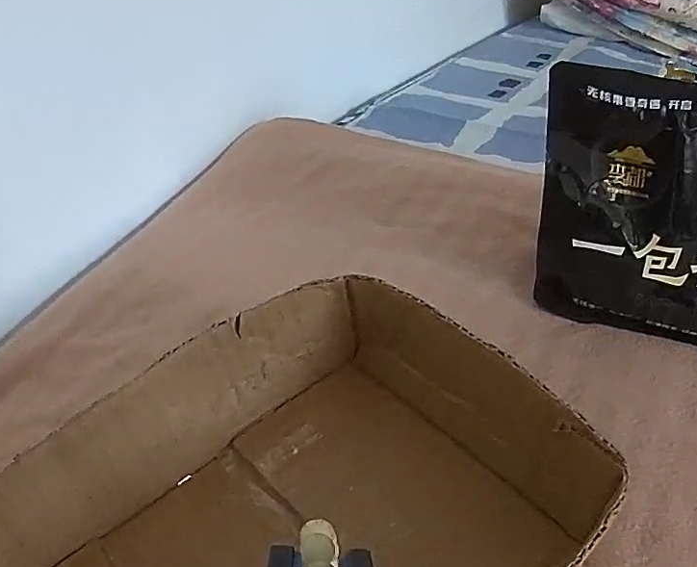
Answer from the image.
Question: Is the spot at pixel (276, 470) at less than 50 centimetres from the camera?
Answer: Yep.

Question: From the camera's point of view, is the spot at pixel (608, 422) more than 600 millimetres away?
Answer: Nope.

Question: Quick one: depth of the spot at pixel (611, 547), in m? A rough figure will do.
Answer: Depth: 0.22 metres.

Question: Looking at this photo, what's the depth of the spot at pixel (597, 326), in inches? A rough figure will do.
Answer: About 13 inches.

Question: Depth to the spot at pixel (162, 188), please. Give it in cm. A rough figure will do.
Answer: I'd estimate 48 centimetres.

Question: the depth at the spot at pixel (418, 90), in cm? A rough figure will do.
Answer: Roughly 71 centimetres from the viewpoint.

